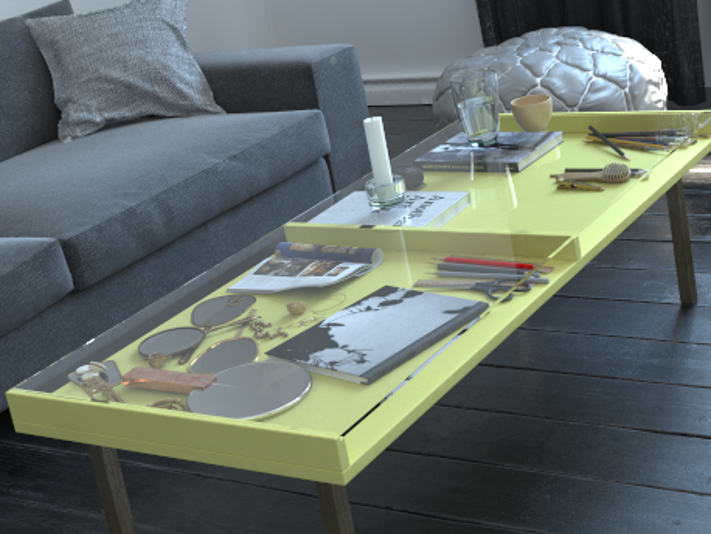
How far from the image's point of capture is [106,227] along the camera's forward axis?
117 inches

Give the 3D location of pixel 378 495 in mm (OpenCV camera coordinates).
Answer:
(40, 386, 2376)

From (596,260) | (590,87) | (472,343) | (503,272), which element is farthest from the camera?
(503,272)

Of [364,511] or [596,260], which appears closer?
[364,511]

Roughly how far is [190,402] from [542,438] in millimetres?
8950

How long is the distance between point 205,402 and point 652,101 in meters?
7.88

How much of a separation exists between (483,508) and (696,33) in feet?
7.77

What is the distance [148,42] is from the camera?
3727 millimetres

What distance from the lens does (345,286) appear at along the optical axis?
36.8ft

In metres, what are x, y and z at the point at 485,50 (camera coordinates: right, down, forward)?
(0.38, -0.64, 3.99)

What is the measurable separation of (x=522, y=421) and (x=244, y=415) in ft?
28.4

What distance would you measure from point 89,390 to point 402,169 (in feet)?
10.8

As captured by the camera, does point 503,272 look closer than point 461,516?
No

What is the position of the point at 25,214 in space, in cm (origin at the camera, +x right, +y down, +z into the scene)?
(-73, -12, 307)

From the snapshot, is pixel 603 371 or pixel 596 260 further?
pixel 596 260

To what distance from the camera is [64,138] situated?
3.71 m

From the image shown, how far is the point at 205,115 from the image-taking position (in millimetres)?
3721

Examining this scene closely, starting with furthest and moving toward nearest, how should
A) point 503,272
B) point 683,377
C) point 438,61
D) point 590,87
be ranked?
point 503,272 → point 438,61 → point 590,87 → point 683,377

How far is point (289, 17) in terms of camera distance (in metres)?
5.19

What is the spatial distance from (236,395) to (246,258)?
1501 millimetres

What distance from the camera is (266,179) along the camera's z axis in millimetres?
3402

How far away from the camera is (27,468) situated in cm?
275

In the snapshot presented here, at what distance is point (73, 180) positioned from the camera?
126 inches
